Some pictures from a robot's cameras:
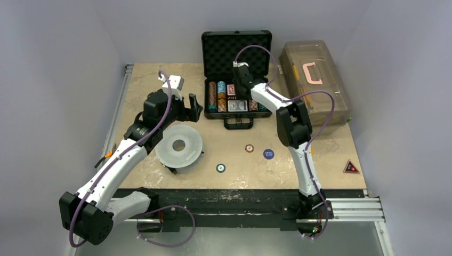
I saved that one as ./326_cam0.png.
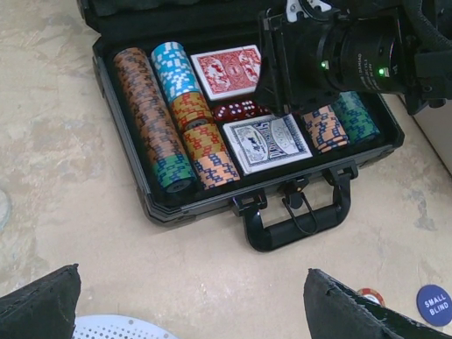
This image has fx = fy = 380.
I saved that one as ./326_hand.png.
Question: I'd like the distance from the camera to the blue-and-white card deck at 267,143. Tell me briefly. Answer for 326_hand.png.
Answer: 42.9 centimeters.

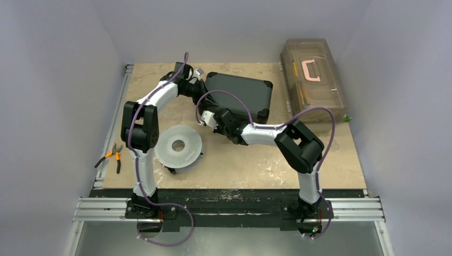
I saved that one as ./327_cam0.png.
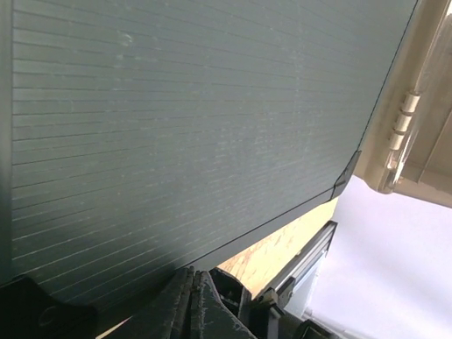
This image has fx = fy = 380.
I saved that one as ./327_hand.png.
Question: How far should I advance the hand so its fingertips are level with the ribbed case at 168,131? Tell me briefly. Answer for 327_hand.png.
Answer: 0.9 centimeters.

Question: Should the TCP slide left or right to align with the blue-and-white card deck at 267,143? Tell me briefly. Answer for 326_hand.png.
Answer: Right.

